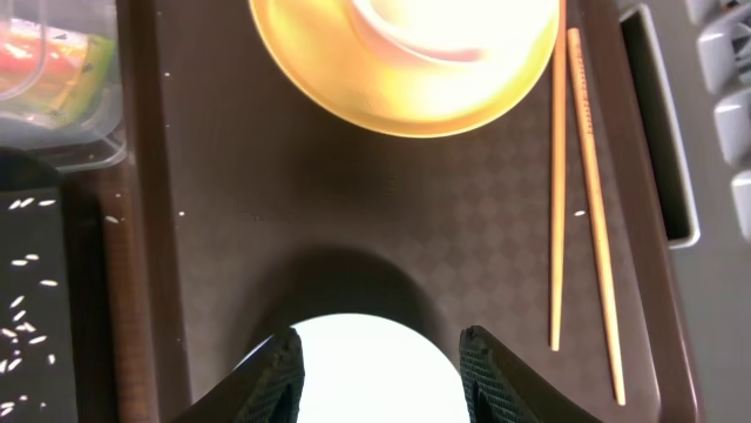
the yellow plate at pixel (418, 101) horizontal side vs hand	Right
the dark brown serving tray at pixel (309, 216) offset left or right of the fingertips	0.038 meters to the left
forward reach from the jaw tips to the yellow plate at pixel (418, 101)	0.161 meters
fingertip plane to the dark brown serving tray at pixel (309, 216)	0.122 meters
Cam-frame fingertip up/down to face the yellow plate at pixel (418, 101)	Up
